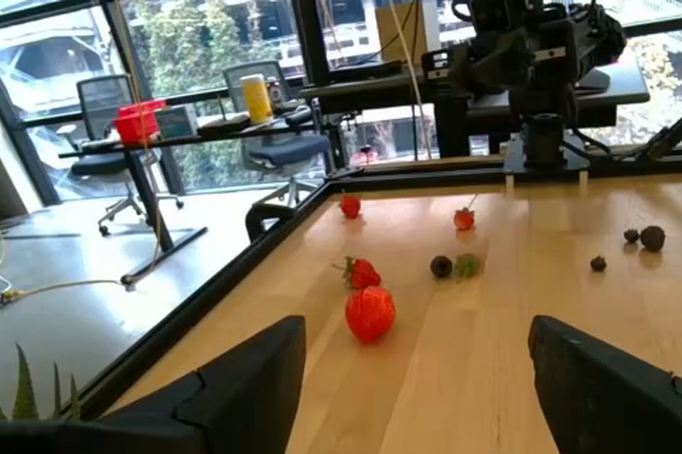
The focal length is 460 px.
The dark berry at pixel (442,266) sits 395 mm from the gripper's fingertips.
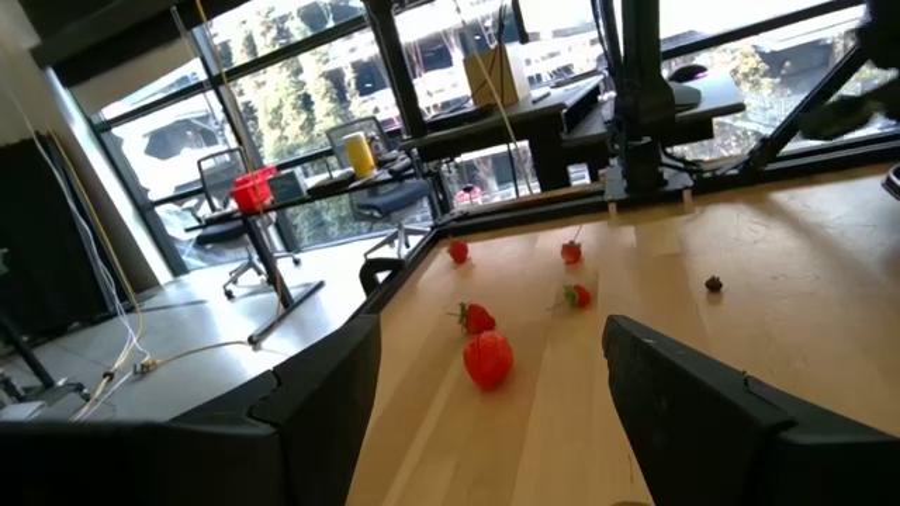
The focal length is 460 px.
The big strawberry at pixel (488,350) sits 301 mm from the gripper's fingertips.
